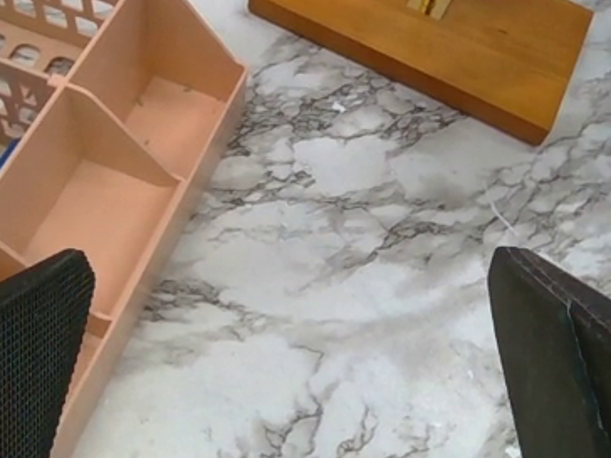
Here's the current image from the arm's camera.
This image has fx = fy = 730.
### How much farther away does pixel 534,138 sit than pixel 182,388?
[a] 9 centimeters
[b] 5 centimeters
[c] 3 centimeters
a

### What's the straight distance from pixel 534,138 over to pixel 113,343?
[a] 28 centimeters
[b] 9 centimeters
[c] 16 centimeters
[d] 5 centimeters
a

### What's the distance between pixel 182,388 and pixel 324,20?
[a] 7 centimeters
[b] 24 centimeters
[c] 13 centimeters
b

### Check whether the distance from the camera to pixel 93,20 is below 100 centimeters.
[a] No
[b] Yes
b

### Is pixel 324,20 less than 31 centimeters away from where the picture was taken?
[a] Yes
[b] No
b

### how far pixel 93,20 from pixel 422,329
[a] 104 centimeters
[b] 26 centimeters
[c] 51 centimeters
b

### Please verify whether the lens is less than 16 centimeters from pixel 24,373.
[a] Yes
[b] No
a

